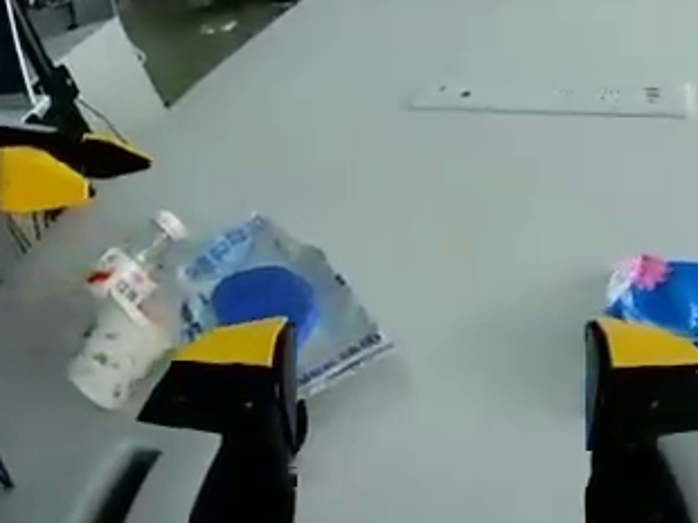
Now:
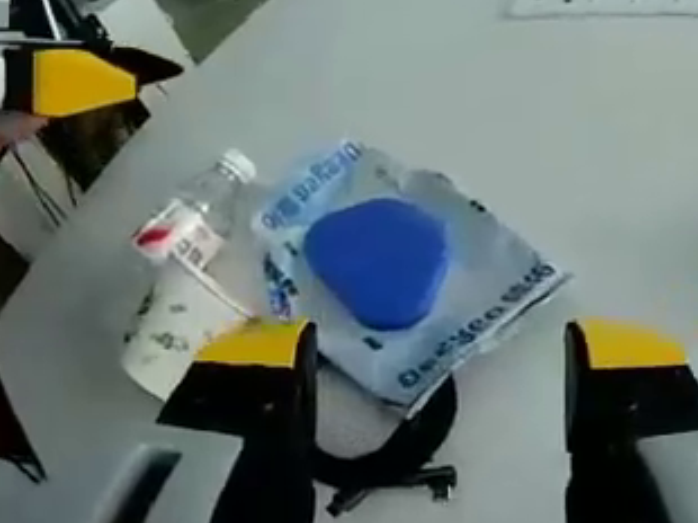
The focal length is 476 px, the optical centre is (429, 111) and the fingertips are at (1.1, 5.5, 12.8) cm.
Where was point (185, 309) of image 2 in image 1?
[117, 337]
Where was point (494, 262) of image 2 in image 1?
[345, 326]
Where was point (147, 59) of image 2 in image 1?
[102, 149]
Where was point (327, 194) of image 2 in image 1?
[235, 257]
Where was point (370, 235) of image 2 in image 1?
[260, 294]
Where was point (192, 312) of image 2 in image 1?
[123, 339]
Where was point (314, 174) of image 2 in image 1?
[227, 239]
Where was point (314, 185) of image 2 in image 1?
[225, 248]
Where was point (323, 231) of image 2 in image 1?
[227, 286]
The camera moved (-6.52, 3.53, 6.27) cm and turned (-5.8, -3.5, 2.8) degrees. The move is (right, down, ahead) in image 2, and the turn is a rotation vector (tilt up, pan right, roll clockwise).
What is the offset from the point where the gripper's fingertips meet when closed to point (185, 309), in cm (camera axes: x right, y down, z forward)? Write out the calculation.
Match in image 1: (117, 337)
Lens distortion: too large to triangulate
Estimated depth ≈ 22.8 cm
Right of the camera ≈ -13.9 cm
Down from the camera ≈ 11.3 cm
From the fingertips = (right, down, depth) - fingertips = (-13.9, 11.3, 22.8) - (1.1, 5.5, 12.8) = (-15.0, 5.8, 10.0) cm
Between the fingers? no
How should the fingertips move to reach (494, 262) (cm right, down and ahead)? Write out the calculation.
Match in image 1: (345, 326)
Lens distortion: too large to triangulate
Estimated depth ≈ 23.6 cm
Right of the camera ≈ 3.4 cm
Down from the camera ≈ 7.8 cm
From the fingertips = (right, down, depth) - fingertips = (3.4, 7.8, 23.6) - (1.1, 5.5, 12.8) = (2.3, 2.3, 10.8) cm
Between the fingers? no
